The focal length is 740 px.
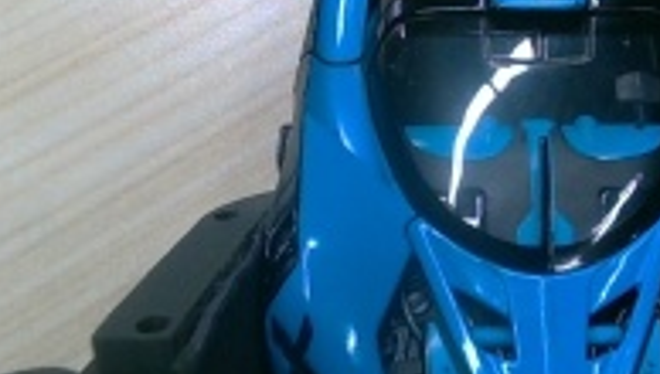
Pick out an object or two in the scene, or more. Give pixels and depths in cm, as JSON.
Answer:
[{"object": "car", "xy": [539, 178], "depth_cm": 7.8}]

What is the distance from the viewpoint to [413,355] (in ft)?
0.244

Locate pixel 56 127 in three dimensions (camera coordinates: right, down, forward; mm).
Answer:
(-45, -10, 135)

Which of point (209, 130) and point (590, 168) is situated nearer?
point (590, 168)

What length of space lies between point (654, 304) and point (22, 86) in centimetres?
11.5

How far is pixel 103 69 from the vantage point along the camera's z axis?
0.141m

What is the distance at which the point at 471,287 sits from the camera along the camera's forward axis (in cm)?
7.5

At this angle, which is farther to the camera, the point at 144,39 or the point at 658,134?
the point at 144,39

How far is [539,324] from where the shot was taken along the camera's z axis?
0.236 ft

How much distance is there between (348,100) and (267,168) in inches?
1.59

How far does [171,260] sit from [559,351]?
41 millimetres

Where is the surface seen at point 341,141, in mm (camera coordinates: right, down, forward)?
(2, -5, 84)

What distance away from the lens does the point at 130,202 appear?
0.125 meters

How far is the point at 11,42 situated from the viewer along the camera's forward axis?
5.80 inches

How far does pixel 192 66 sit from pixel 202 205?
0.029 metres

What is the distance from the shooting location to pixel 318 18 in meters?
0.095

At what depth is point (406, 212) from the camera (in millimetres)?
80
